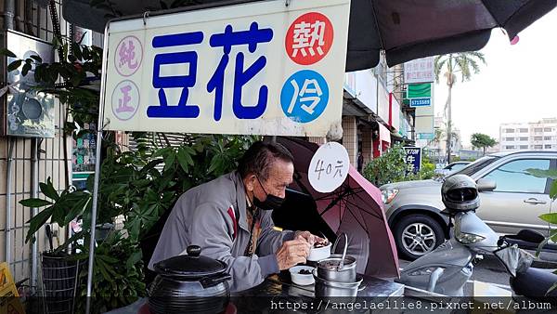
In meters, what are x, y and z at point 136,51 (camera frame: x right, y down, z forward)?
(-0.75, -0.55, 2.14)

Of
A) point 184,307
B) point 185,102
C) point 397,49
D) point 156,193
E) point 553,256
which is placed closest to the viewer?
point 184,307

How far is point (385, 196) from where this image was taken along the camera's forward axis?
295 inches

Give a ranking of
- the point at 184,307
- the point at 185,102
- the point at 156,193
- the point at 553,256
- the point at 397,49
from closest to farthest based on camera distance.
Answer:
the point at 184,307 < the point at 185,102 < the point at 156,193 < the point at 397,49 < the point at 553,256

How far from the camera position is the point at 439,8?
9.38 feet

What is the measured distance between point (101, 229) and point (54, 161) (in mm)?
840

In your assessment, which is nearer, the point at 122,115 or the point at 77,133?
the point at 122,115

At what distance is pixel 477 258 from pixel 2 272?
362 cm

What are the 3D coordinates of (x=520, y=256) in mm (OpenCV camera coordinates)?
(1730, 714, 2934)

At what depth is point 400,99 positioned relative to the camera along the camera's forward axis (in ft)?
89.0

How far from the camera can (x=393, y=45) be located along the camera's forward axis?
3461mm

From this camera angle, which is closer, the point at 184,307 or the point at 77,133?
the point at 184,307

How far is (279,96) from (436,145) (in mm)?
74689

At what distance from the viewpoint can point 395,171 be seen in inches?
421

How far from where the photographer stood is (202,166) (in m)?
3.17

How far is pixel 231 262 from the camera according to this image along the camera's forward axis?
205 centimetres

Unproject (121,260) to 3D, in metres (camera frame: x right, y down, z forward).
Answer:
(-1.21, 0.79, 3.15)

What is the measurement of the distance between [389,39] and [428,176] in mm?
9146

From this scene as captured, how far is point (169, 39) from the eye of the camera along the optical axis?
207 cm

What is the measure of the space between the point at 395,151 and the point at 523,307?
846cm

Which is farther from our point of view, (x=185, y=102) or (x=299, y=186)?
(x=299, y=186)

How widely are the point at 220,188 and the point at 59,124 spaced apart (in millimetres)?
2169

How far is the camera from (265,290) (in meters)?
2.33
